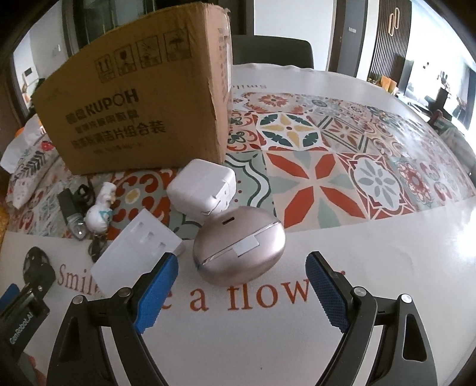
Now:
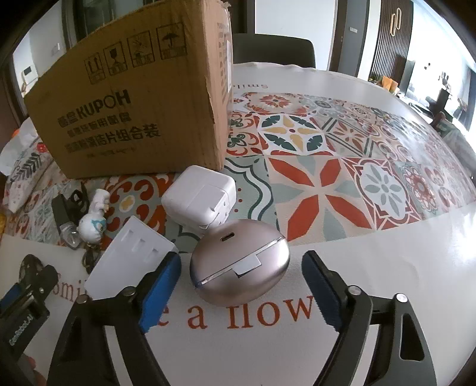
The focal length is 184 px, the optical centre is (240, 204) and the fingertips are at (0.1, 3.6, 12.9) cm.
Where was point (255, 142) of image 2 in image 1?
[254, 139]
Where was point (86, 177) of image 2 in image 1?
[91, 173]
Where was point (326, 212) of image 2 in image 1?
[321, 202]
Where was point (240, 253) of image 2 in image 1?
[240, 235]
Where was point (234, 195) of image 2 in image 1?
[234, 185]
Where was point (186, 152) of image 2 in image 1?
[189, 147]
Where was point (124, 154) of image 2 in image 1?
[130, 149]
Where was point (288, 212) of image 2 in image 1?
[285, 202]
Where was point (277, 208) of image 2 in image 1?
[274, 198]
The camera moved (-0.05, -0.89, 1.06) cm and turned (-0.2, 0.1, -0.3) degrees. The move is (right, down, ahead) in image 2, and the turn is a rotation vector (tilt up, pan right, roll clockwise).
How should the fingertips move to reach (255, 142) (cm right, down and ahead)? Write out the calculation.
Same point in image 1: (254, 139)
Lens distortion: small
Without the rotation = (254, 139) rotated by (0.2, -0.1, 0.3) degrees = (254, 138)
Shift in y = 138 − 142 = -4 px, too small to triangulate
Depth by eye ≈ 19.7 cm
Right of the camera ≈ 1.6 cm
Down from the camera ≈ -6.9 cm
From the fingertips = (right, down, depth) − fingertips = (1.6, -6.9, 19.7) − (0.1, 3.6, 12.9) = (1.5, -10.5, 6.8) cm
Between the fingers? no
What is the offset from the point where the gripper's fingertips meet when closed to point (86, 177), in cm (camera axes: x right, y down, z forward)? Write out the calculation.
Same point in image 1: (91, 173)
Lens distortion: too large to triangulate
Depth by eye ≈ 17.2 cm
Right of the camera ≈ -19.8 cm
Down from the camera ≈ -3.5 cm
From the fingertips = (right, down, depth) − fingertips = (-19.8, -3.5, 17.2) − (0.1, 3.6, 12.9) = (-19.9, -7.1, 4.3) cm
Between the fingers? no
